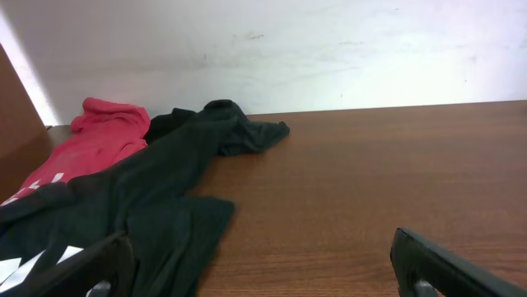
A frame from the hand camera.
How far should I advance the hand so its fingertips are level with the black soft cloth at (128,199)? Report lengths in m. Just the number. 0.185
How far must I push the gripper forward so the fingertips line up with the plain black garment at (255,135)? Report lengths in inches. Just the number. 14.5
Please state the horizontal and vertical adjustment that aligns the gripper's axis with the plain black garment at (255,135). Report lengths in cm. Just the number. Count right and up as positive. (-1.6, -11.6)
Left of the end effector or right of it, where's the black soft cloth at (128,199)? left
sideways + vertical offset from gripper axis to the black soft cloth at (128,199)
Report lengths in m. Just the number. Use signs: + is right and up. (-0.160, -0.119)
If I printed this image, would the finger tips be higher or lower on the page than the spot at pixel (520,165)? lower
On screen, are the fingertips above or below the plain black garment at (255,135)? below
